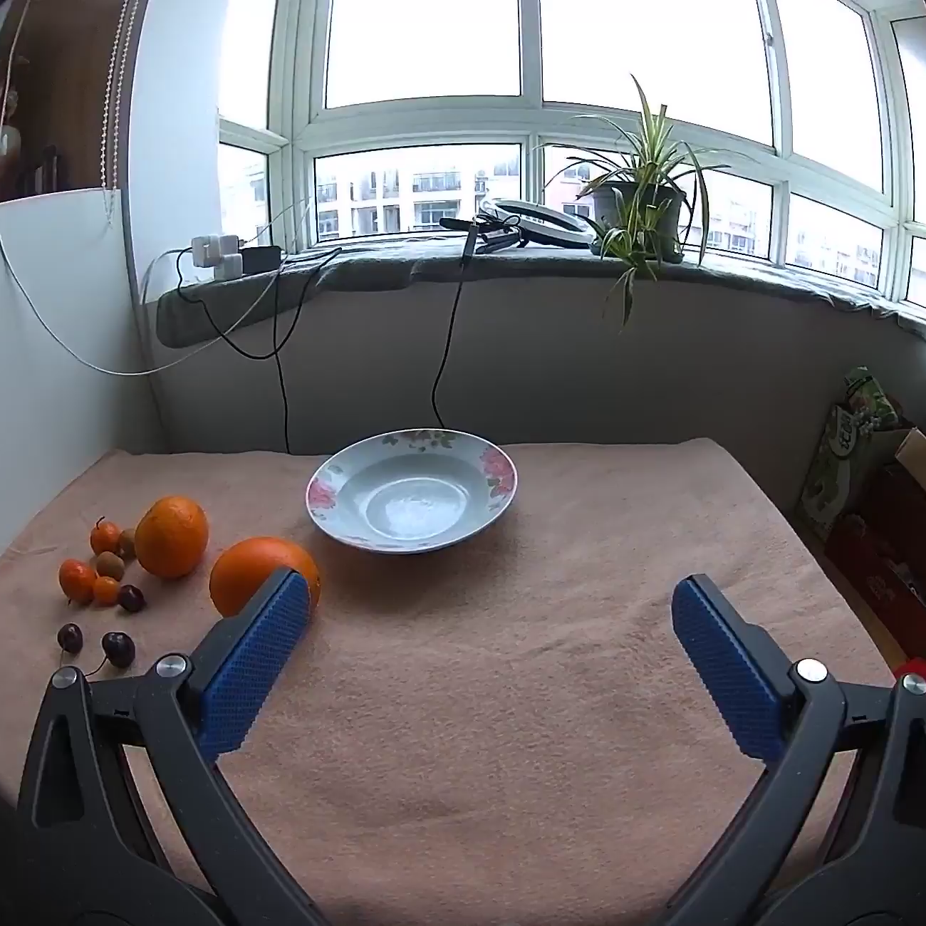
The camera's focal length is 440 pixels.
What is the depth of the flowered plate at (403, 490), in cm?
36.3
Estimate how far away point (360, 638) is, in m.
0.253
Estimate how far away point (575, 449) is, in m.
0.465
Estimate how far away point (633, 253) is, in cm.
41.9
